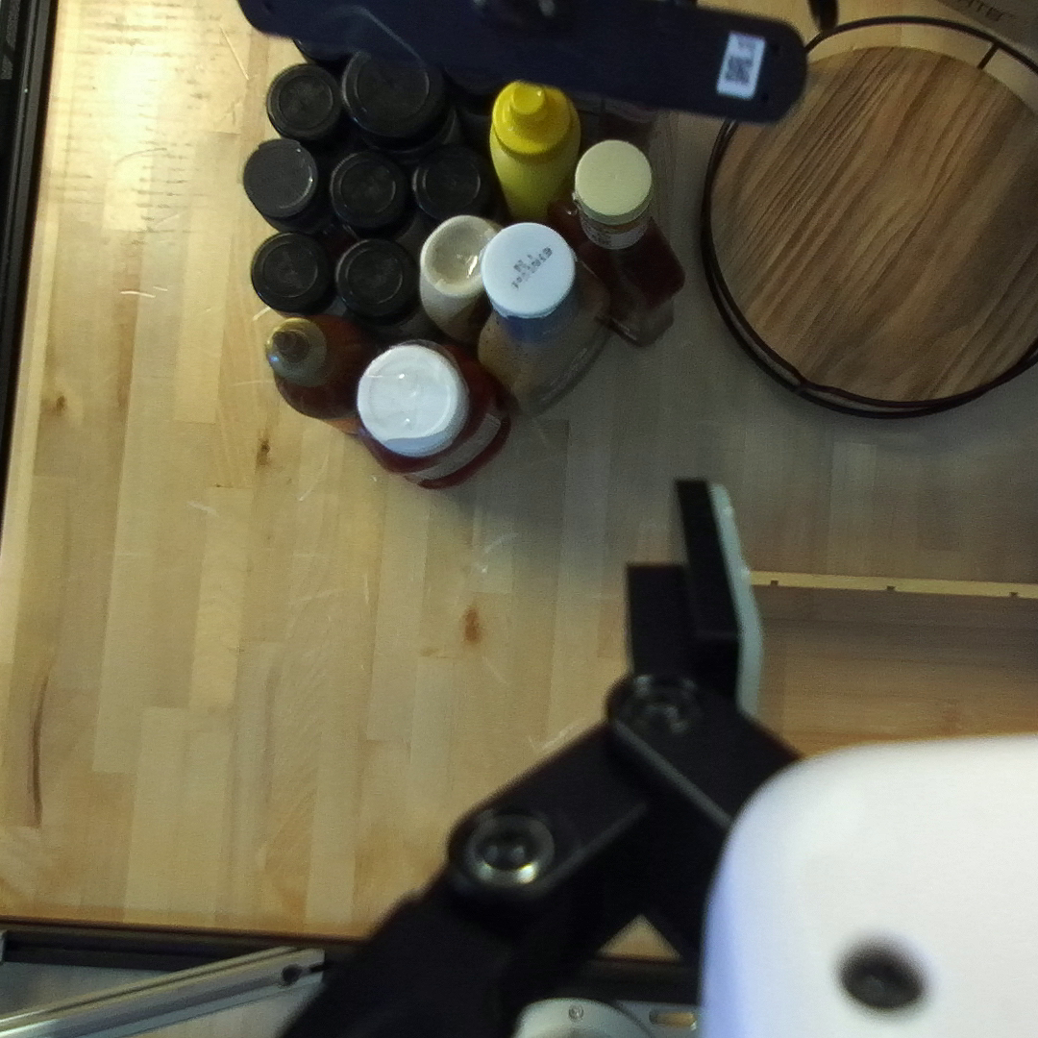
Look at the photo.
Q1. Does a band rising from the image's bottom edge touch the yellow bottle at (532, 113) before it touches the white lid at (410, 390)?
A1. No.

Q2. If paint floods the photo upward from the bottom, does the yellow bottle at (532, 113) stay clear of it longer than the white lid?
A2. Yes.

